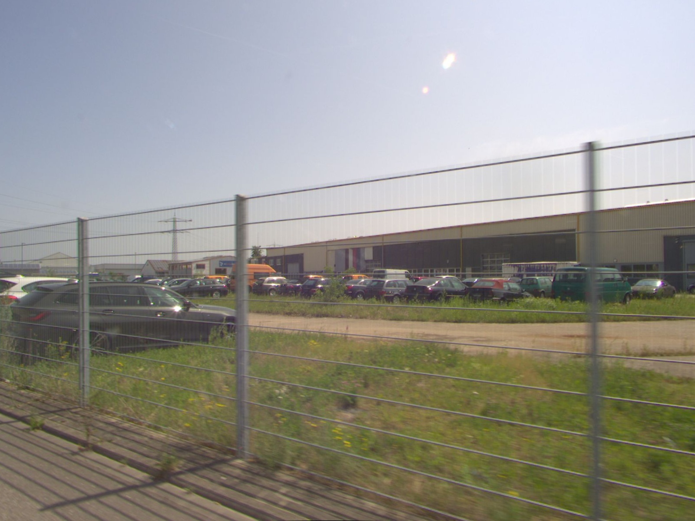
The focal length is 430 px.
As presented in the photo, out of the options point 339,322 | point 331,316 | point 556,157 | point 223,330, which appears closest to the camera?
point 556,157

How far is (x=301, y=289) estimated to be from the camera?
26.7m

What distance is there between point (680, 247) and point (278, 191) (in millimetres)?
49955

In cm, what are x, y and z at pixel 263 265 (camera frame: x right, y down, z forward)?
(-66, 4, 333)

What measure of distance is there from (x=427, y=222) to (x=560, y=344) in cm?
1026

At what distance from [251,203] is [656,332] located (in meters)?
14.7

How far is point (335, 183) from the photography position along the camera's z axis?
2.97 meters

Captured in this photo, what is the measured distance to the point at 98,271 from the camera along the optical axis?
14.8 ft

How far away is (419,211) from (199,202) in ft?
6.88

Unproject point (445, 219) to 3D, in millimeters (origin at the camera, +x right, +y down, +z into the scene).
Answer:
(578, -235, 2574)

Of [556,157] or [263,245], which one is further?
[263,245]

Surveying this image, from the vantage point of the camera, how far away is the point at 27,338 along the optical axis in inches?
215

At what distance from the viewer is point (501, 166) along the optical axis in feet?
7.94

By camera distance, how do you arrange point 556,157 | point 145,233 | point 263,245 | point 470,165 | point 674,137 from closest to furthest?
point 674,137 < point 556,157 < point 470,165 < point 263,245 < point 145,233

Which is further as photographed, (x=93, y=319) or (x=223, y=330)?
(x=223, y=330)

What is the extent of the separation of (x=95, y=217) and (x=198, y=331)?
4652mm

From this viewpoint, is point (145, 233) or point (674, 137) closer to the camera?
point (674, 137)

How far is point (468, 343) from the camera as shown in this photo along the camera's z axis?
11306 mm

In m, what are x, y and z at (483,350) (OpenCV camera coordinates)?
(3.22, 2.06, 10.29)

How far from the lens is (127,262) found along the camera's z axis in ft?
14.1

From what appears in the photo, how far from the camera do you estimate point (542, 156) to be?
2.31 m

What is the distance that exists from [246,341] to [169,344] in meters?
1.65

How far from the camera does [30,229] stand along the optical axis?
17.8ft
